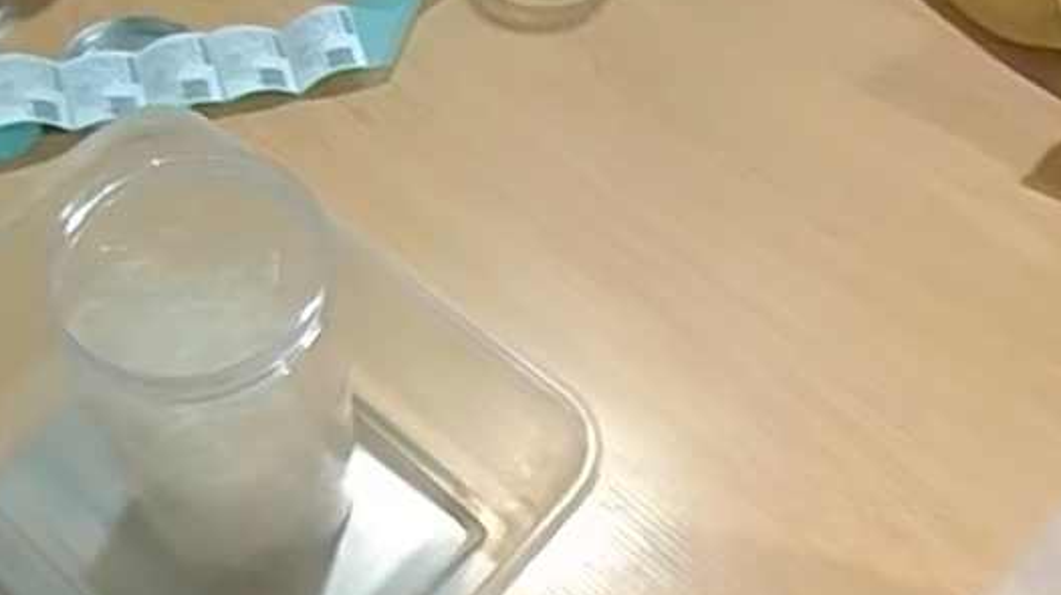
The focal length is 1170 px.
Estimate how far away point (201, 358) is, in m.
0.42
